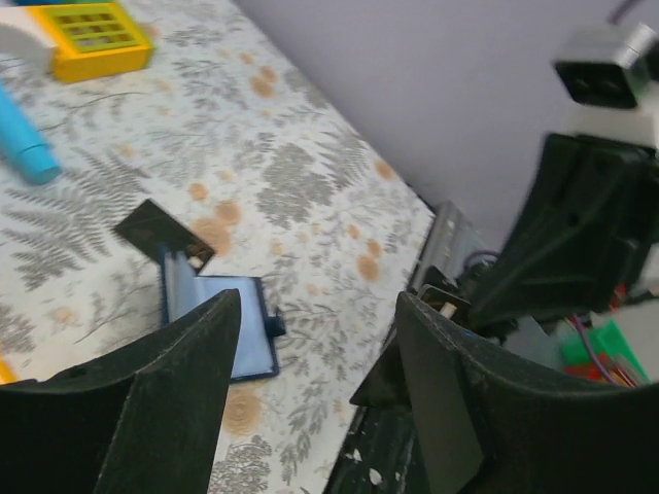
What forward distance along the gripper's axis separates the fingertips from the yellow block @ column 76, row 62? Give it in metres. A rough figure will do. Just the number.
0.30

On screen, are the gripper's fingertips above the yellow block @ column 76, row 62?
no

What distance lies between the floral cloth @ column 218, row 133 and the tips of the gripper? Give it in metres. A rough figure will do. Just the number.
0.40

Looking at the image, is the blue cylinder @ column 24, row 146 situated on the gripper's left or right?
left

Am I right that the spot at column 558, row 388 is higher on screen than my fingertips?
no

